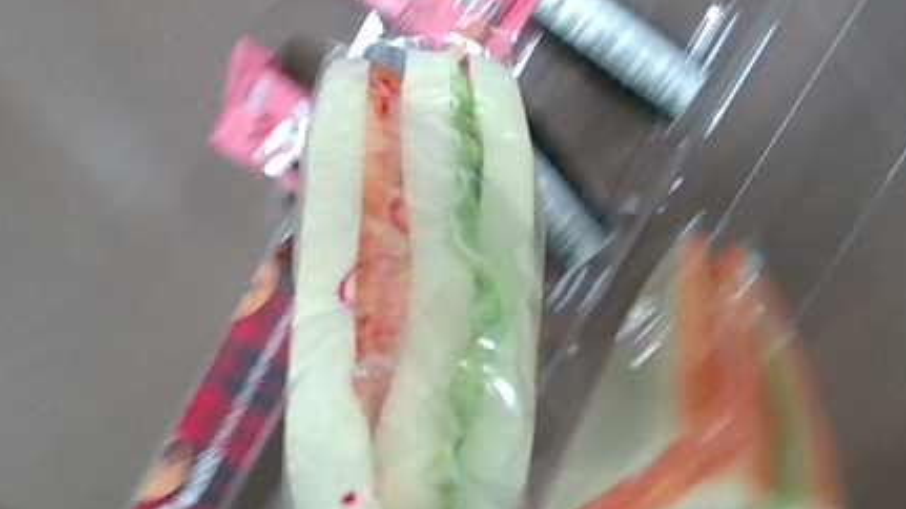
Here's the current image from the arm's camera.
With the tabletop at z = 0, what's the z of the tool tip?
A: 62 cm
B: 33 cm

B

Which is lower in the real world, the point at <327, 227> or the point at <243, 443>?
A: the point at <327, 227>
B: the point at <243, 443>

B

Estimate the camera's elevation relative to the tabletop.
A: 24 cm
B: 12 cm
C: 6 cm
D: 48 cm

D

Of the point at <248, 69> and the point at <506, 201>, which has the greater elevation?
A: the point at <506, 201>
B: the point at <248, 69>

A

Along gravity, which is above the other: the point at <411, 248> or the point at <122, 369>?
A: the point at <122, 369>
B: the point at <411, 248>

B

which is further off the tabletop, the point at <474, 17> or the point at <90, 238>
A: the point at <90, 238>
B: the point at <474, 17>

B

